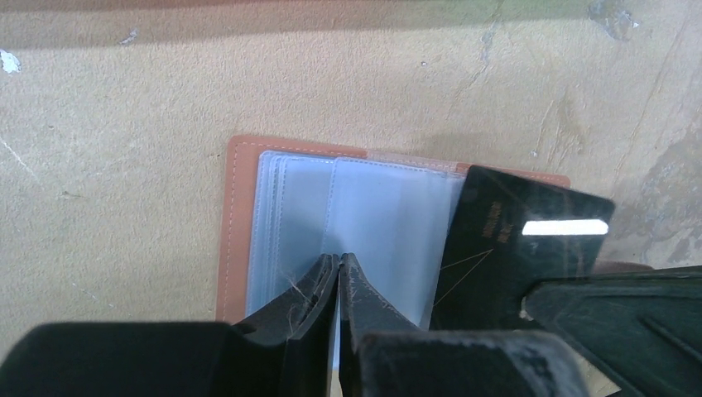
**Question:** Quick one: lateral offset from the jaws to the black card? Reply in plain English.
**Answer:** For the fingers to line up with the black card, the hand should shift 6.6 cm to the right.

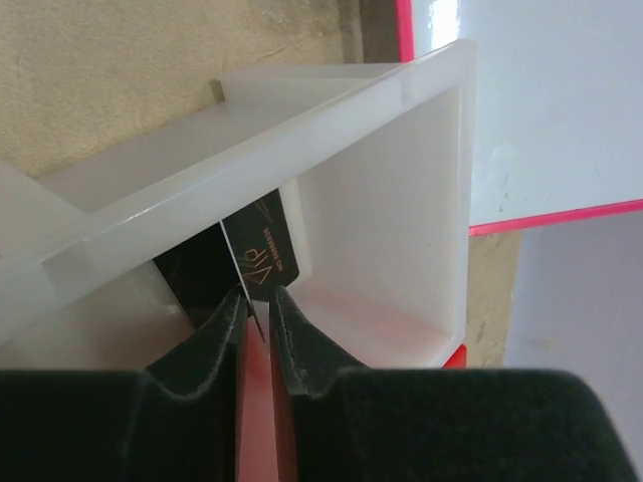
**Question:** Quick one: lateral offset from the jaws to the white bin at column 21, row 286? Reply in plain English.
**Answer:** For the fingers to line up with the white bin, the hand should shift 3.3 cm to the left.

